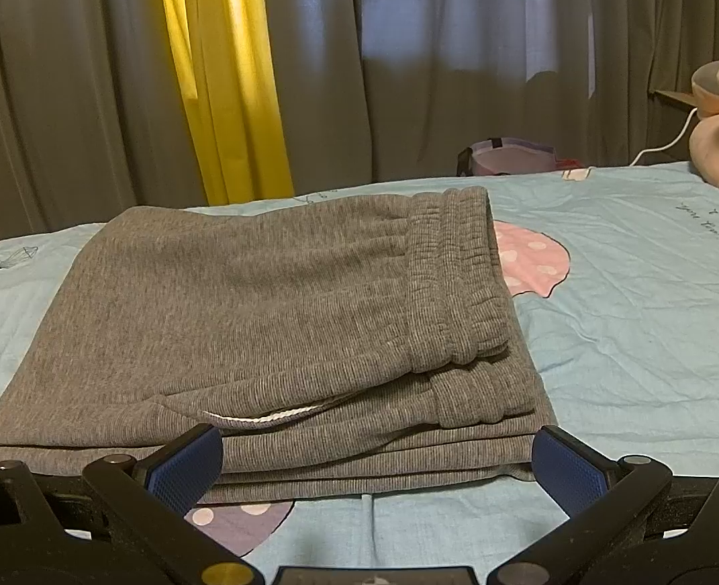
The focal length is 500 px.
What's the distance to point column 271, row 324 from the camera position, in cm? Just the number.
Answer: 27.7
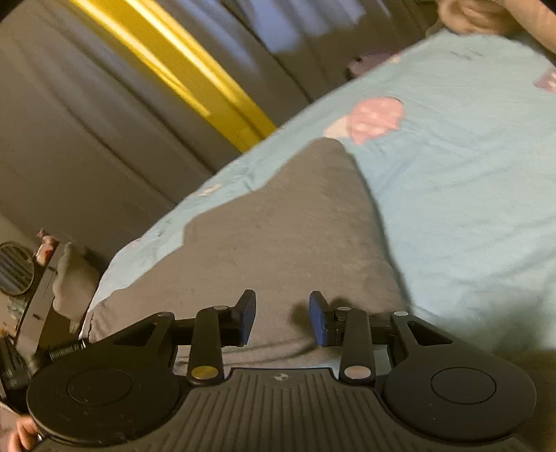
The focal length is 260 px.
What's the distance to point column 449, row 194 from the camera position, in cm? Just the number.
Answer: 21.4
